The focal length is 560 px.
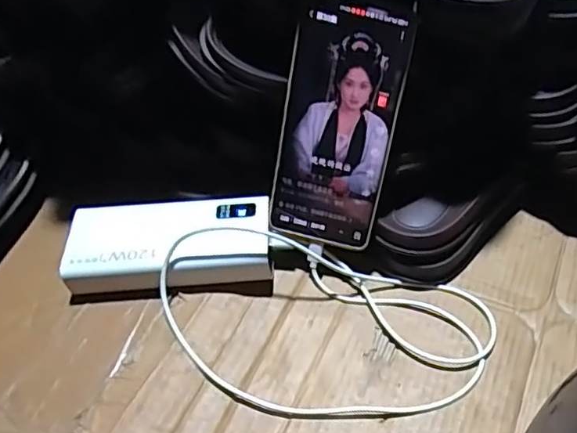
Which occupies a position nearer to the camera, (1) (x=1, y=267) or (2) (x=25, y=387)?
(2) (x=25, y=387)

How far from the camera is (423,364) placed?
0.369m

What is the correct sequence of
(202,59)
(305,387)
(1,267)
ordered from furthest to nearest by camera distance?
(1,267)
(202,59)
(305,387)

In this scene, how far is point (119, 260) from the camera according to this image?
42.0cm

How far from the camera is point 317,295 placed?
1.392 ft

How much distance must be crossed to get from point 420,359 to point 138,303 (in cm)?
20.7

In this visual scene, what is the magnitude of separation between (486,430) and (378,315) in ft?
0.371

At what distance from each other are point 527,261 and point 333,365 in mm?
181

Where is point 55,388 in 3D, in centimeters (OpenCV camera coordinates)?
(-15.1, 11.6, 38.8)

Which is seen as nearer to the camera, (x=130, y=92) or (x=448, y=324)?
(x=448, y=324)

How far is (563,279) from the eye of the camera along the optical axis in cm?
41.0

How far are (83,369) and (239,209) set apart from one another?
0.155 meters

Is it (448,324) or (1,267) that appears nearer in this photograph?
(448,324)

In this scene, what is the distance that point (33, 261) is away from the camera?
1.550 feet

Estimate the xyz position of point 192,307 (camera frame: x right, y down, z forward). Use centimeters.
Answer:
(-6.7, 6.7, 41.5)

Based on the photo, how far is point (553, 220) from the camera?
0.449 metres

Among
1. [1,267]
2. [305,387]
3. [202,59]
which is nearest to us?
[305,387]

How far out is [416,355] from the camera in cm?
37.5

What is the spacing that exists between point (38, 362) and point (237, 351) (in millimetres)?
133

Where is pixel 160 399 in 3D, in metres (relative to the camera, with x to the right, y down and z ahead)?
(-0.082, 0.120, 0.368)

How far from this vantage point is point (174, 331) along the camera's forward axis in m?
0.400

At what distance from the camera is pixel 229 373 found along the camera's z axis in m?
0.383

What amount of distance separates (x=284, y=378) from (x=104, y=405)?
115mm
